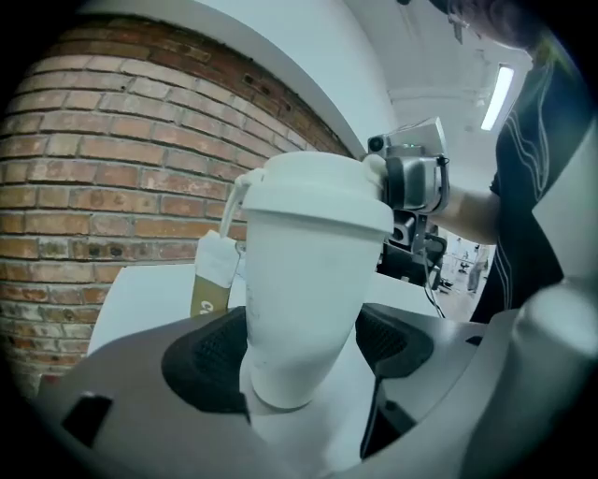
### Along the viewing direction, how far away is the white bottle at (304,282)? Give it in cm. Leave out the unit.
5.2

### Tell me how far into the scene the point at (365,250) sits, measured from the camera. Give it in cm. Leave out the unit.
5.3

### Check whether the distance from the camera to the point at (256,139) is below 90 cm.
Yes.

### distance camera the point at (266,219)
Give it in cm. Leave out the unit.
5.1

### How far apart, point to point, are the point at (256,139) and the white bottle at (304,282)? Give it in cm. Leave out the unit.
51.5

